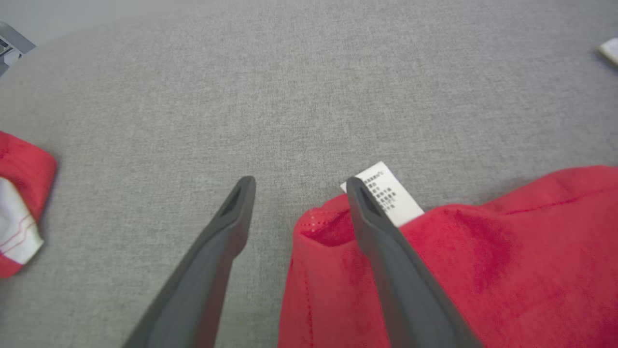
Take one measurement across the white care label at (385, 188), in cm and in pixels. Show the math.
True span: about 3.2 cm
Endpoints: (369, 167), (410, 220)
Span in the image = sqrt((410 - 369)^2 + (220 - 167)^2) = 67 px
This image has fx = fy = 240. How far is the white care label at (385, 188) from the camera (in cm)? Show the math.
Distance from the camera = focal length * true span / span in the image = 240 * 3.2 / 67 = 11.5 cm
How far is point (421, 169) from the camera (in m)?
0.127
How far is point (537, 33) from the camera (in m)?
0.161
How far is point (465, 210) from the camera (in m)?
0.106
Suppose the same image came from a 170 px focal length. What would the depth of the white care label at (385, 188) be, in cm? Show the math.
Distance from the camera = focal length * true span / span in the image = 170 * 3.2 / 67 = 8.1 cm
